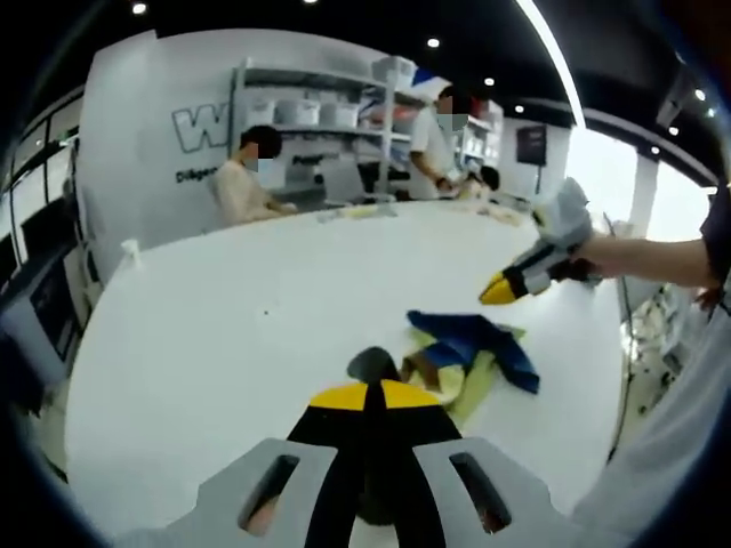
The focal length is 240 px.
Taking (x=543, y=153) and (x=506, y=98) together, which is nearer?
(x=543, y=153)

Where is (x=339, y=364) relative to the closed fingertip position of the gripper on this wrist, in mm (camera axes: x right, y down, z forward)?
(-43, 79, 206)

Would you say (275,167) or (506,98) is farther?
(506,98)

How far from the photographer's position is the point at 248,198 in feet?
3.720

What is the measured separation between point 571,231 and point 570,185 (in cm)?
5.6

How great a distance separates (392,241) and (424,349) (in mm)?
498

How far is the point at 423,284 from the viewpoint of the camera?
547 mm

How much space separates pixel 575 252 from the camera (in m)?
0.221

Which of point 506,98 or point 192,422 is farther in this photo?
point 506,98

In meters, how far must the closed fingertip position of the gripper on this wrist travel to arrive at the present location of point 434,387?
0.186

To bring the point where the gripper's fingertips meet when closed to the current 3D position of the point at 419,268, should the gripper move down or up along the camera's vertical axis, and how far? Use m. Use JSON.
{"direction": "up", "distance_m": 0.065}

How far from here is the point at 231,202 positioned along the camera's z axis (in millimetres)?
1022

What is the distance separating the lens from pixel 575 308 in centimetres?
48.1

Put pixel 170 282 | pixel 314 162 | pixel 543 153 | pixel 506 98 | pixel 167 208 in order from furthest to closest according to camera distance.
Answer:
pixel 506 98, pixel 314 162, pixel 167 208, pixel 543 153, pixel 170 282

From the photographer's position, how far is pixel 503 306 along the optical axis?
0.485 metres

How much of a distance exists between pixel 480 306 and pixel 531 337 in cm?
13.3

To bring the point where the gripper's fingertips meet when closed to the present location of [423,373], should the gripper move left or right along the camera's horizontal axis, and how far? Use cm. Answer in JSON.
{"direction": "right", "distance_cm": 6.9}

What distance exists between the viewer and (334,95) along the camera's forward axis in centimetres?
234.7

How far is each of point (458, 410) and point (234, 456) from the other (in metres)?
0.279

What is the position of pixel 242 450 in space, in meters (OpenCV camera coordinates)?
(-0.145, 0.198, 0.192)

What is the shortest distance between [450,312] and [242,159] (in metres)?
1.305

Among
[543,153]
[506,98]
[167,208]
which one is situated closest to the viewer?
[543,153]

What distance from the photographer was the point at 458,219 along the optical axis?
1.111m

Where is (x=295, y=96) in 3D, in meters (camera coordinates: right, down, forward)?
(-0.846, -1.983, 2.078)

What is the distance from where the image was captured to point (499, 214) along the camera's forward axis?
4.486 feet

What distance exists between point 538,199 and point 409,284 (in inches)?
13.61

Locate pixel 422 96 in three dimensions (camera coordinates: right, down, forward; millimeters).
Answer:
(602, -2112, 2275)
